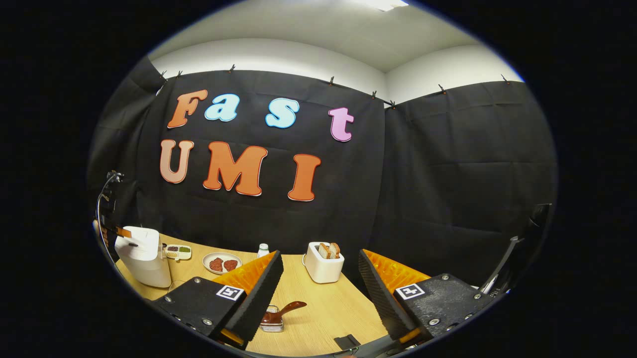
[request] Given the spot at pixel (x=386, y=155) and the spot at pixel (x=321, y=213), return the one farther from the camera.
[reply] The spot at pixel (x=386, y=155).
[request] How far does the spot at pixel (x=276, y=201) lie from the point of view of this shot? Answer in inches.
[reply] 35.3 inches.
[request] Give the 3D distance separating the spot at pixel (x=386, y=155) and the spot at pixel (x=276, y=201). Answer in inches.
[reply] 35.8 inches.
